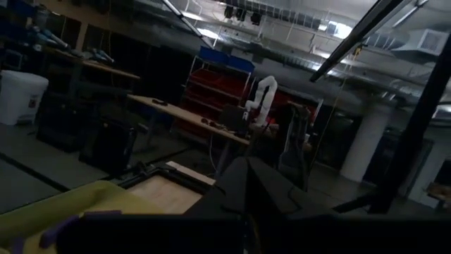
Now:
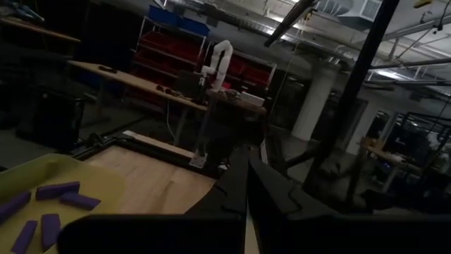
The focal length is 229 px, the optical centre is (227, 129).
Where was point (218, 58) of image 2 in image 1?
[263, 93]
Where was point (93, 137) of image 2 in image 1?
[139, 165]
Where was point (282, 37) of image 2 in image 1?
[329, 73]
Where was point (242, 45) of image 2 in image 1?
[286, 81]
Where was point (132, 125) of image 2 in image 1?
[177, 155]
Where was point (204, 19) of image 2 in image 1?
[249, 57]
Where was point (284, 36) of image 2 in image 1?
[331, 71]
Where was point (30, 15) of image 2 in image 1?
[104, 57]
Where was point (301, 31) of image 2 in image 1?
[349, 66]
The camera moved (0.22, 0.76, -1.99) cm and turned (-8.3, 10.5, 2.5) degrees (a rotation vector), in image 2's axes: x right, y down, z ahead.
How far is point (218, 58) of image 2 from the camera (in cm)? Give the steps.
Same point in image 1: (263, 93)
Lens distortion: small
Without the rotation = (263, 93) rotated by (8.3, -10.5, -2.5) degrees = (219, 58)
Disparity in x = 219 − 218 = 1 px, too small to triangulate
Depth ≈ 275.8 cm
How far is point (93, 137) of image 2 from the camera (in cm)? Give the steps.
Same point in image 1: (139, 165)
Lens distortion: small
Without the rotation = (139, 165) rotated by (8.3, -10.5, -2.5) degrees = (89, 138)
Disparity in x = 89 − 93 = -4 px, too small to triangulate
Depth ≈ 76.5 cm
